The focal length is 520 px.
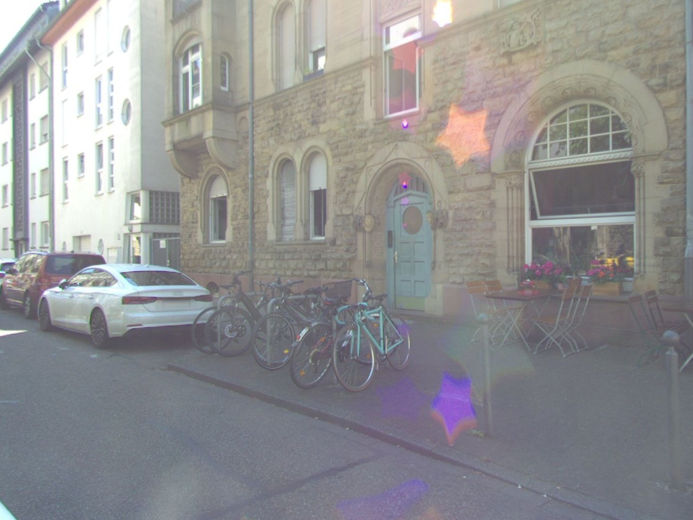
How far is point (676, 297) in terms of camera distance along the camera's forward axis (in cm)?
656

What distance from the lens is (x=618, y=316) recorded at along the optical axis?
23.2ft

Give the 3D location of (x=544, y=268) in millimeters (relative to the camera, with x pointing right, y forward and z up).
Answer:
(3162, 8047, -138)

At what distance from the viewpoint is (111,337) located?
876 centimetres

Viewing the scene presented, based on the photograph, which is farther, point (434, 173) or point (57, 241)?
point (57, 241)

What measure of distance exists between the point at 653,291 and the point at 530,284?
1635mm

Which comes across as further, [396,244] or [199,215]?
[199,215]

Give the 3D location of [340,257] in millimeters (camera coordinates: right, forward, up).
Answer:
(-105, 11661, 47)

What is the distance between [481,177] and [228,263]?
8783mm

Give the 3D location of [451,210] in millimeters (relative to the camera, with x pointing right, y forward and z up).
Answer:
(1927, 9317, 869)

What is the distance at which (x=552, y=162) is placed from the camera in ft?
26.8

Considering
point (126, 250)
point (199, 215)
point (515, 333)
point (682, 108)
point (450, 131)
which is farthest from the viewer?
point (126, 250)

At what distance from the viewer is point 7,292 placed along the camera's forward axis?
14494 mm

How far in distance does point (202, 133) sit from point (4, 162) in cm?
3038

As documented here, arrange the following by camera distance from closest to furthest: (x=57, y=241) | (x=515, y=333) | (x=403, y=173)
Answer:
(x=515, y=333) < (x=403, y=173) < (x=57, y=241)

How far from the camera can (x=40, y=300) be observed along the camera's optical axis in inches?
444

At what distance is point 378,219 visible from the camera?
1106cm

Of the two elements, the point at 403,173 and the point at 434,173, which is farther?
the point at 403,173

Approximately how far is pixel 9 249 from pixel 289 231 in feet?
101

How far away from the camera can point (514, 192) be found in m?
8.41

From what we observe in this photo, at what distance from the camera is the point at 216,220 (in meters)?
17.0

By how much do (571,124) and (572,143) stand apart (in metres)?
0.31

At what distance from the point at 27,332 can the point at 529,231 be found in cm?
1026
